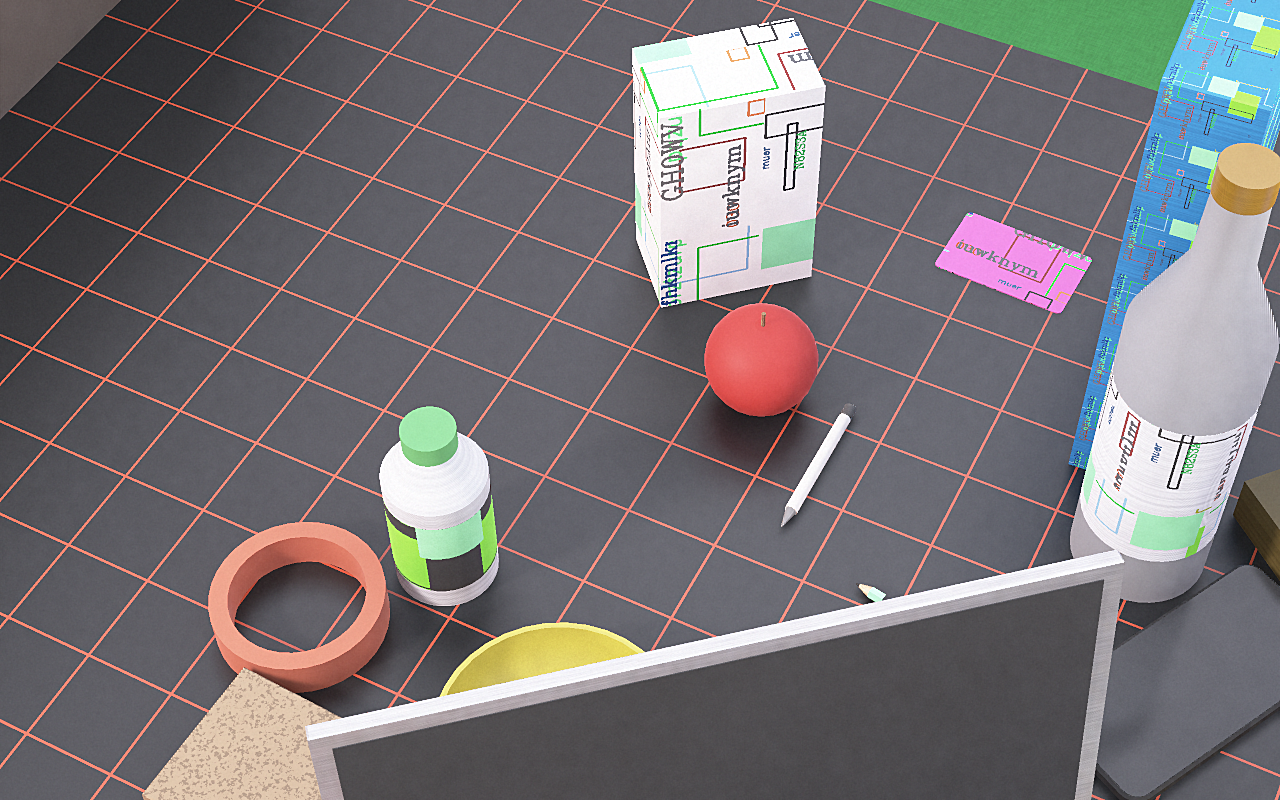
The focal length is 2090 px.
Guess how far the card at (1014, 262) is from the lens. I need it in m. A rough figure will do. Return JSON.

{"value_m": 1.3}

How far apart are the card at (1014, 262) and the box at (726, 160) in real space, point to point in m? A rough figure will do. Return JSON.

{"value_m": 0.2}

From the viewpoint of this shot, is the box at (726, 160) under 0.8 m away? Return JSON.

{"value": false}

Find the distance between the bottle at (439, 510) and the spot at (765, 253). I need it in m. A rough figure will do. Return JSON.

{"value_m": 0.3}

